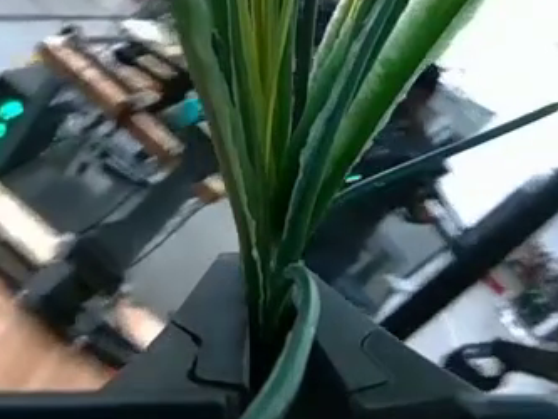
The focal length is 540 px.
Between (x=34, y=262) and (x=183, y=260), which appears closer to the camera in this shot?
(x=34, y=262)

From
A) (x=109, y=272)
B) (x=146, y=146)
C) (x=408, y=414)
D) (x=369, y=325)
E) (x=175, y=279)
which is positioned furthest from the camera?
(x=175, y=279)

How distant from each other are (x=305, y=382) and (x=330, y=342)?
0.01m

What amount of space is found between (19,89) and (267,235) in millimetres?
2165

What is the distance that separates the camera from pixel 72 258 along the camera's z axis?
2.431ft

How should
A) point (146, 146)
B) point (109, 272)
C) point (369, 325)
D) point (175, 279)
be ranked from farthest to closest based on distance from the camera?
point (175, 279), point (146, 146), point (109, 272), point (369, 325)

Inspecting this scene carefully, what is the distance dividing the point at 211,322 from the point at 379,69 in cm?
4.7

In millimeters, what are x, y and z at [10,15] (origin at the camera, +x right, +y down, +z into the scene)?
(-1919, -1388, 3631)

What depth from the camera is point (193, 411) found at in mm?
34

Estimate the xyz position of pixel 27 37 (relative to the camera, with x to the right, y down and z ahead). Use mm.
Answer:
(-1779, -1217, 3611)

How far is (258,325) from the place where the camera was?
0.305 ft

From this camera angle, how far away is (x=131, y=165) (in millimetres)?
2686

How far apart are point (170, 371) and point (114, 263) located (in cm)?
70.7

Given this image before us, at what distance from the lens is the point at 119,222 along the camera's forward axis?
0.75 m

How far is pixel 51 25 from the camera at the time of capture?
396.7 centimetres

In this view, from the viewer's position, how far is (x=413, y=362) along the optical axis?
0.07 meters

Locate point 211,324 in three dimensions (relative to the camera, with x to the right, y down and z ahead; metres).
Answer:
(-0.009, 0.016, 0.075)

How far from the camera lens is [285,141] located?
0.09 m

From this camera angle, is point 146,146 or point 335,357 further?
point 146,146

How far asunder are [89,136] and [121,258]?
2042 millimetres

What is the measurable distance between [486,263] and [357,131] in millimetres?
672

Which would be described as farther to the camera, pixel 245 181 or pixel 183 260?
pixel 183 260

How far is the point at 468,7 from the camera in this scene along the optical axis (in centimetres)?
8.8
